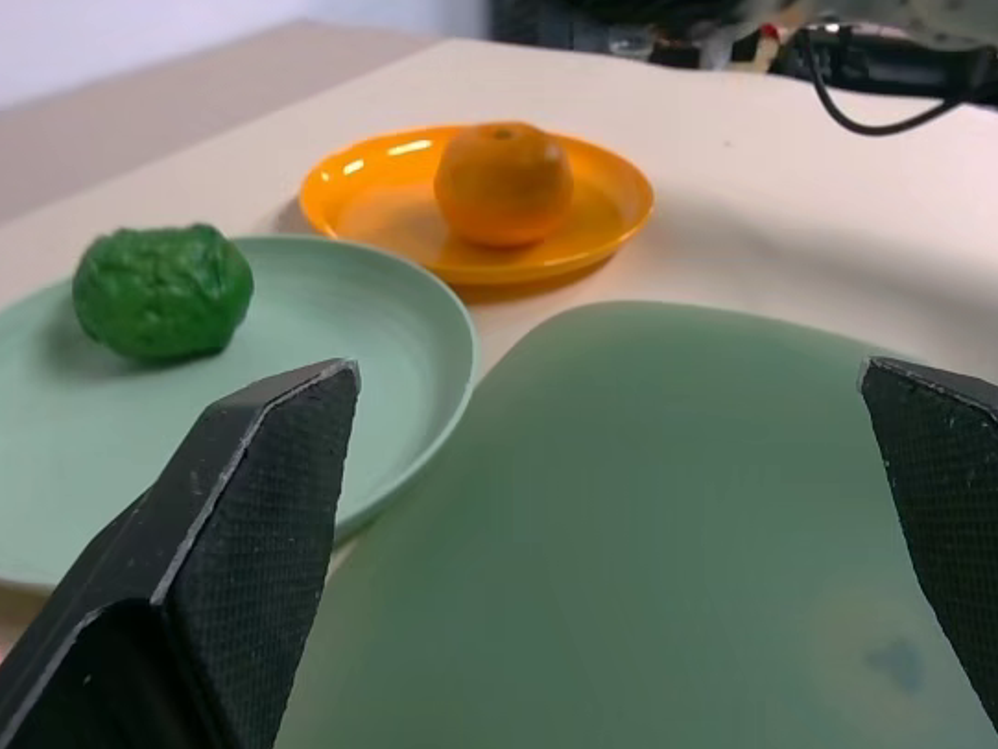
Prompt: Compared to 20 centimetres, is the round orange wider? True or false?
Response: false

Prompt: Where along the depth axis is the round orange, counting from the camera? Report lengths in cm.
Response: Maybe 35.7 centimetres.

